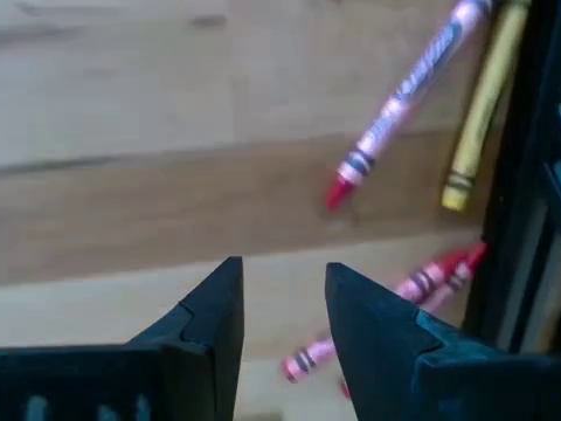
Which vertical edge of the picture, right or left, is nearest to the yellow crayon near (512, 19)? right
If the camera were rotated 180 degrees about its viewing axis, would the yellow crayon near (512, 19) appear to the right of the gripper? no
